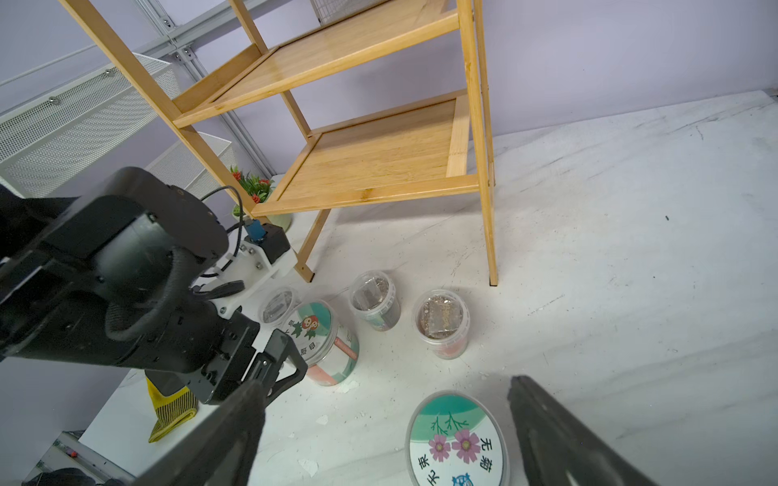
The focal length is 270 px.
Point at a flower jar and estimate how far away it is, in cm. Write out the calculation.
Location: (457, 442)
Edge pixels: (406, 438), (503, 438)
Size in pixels = 503 - 406 = 97 px
Real size ≈ 8.1 cm
Distance = focal length × real size / size in pixels = 270 × 8.1 / 97 = 22.5 cm
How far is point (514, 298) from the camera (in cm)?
37.9
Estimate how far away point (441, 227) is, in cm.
51.0
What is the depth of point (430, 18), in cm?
20.2
